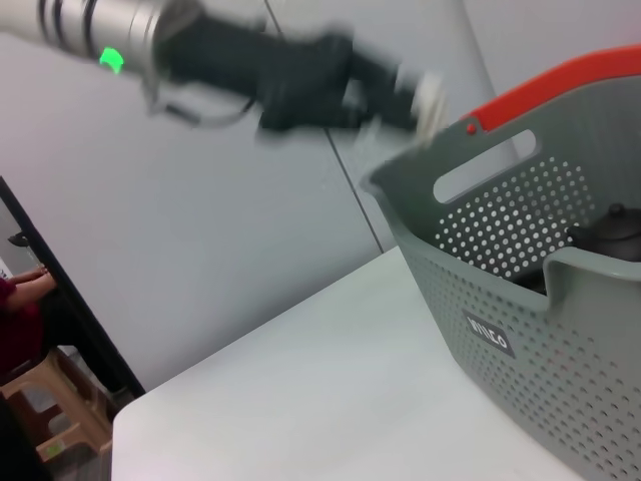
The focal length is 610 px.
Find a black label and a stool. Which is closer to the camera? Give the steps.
Black label: pixel (493, 335), depth ≈ 38.6 cm
Stool: pixel (81, 401), depth ≈ 219.5 cm
Comparison: 38.6 < 219.5
Closer: black label
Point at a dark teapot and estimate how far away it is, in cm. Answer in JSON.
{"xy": [613, 235], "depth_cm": 53.4}
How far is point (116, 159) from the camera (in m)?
0.75
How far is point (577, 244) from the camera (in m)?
0.57
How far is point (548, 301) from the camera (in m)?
0.29
